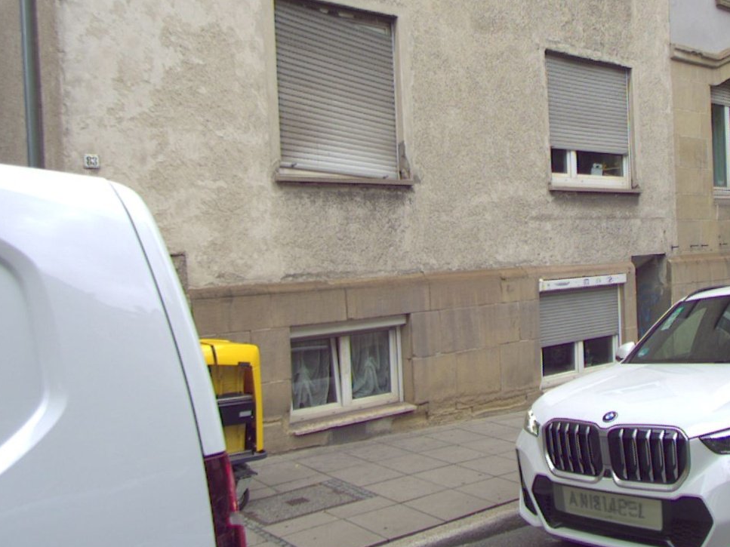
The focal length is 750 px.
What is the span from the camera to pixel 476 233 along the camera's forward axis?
27.7 feet

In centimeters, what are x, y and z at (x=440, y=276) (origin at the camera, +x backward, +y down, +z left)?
(-803, 3, -85)

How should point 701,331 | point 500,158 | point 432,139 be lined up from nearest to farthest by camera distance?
point 701,331 → point 432,139 → point 500,158

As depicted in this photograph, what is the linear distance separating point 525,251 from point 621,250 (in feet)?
6.45

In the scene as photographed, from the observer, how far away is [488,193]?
28.1 ft

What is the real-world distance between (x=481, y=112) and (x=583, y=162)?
4047 mm

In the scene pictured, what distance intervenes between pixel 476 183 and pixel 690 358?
13.6 ft

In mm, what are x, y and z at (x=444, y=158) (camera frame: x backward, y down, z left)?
(-8172, -1219, -915)

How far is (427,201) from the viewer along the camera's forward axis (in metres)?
8.03

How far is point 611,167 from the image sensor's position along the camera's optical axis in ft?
34.8

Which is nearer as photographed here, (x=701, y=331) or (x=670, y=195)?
(x=701, y=331)

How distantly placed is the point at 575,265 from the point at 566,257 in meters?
0.15

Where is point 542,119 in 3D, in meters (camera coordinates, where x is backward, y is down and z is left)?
(-9.13, -1.83, -2.24)

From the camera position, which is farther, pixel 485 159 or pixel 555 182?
pixel 555 182

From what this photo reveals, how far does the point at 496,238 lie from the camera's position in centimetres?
865

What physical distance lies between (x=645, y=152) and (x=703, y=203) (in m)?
1.69

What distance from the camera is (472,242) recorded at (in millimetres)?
8417

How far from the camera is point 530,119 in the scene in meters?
9.00

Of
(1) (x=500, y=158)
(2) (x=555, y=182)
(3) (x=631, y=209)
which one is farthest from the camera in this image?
(3) (x=631, y=209)

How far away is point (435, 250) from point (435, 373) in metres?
1.28

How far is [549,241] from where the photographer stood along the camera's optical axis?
362 inches

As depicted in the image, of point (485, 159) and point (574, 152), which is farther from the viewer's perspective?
point (574, 152)

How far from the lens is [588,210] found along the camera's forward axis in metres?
9.62
